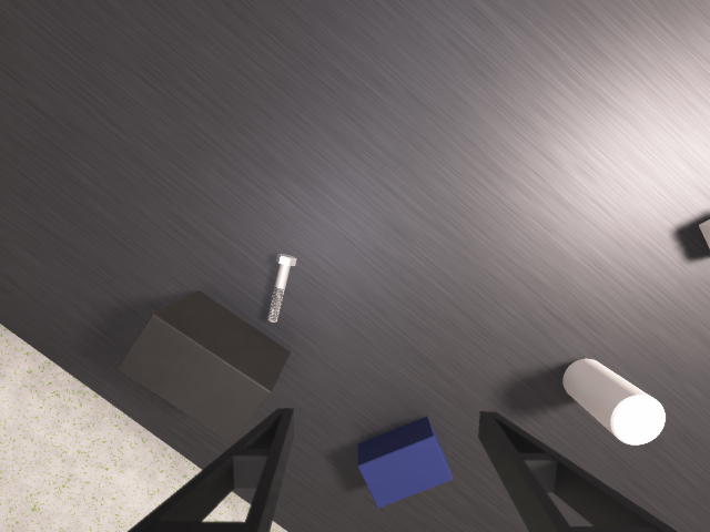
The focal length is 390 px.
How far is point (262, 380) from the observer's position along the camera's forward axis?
9.44 inches

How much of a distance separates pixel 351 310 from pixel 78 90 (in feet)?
0.812

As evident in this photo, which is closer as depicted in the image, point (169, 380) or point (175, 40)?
point (169, 380)

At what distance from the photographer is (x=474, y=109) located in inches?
10.72

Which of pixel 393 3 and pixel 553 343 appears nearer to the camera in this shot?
pixel 393 3

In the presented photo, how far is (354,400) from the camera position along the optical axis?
12.03 inches

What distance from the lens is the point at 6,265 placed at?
29.4 centimetres

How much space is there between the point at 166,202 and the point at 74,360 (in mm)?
146

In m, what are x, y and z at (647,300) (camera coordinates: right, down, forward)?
(0.216, 0.026, 0.290)

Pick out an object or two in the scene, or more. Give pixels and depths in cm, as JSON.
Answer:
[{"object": "cylinder", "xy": [615, 401], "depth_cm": 24.3}, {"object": "block", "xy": [403, 462], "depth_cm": 28.2}, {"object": "bolt", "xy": [280, 285], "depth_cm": 28.3}]

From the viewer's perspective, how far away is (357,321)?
296mm

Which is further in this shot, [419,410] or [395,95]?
[419,410]

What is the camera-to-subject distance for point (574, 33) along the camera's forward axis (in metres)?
0.264

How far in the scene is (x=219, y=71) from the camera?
27.1 centimetres

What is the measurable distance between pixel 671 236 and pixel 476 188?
0.145m

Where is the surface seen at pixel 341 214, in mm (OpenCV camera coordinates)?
(-10, -37, 285)

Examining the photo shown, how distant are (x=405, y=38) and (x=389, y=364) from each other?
23.2cm

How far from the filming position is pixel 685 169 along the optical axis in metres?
0.276
